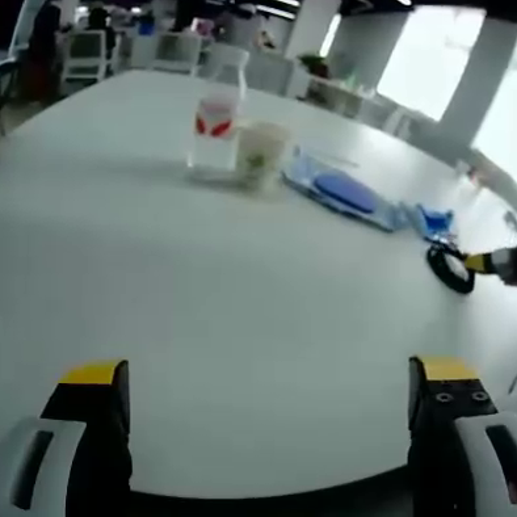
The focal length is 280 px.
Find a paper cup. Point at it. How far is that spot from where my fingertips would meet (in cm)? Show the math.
Where the fingertips would meet: pixel (254, 351), depth ≈ 12.4 cm
Paper cup: pixel (264, 141), depth ≈ 32.7 cm
Ahead = object depth - fingertip depth = 32.7 - 12.4 = 20.3 cm
Right of the fingertips ≈ 0.7 cm
Down from the fingertips ≈ -17.7 cm
Distance = √(ahead² + right² + down²) = √(20.3² + 0.7² + (-17.7)²) = 26.9 cm
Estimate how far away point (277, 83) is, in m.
1.245
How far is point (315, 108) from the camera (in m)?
1.021
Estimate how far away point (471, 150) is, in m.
2.060
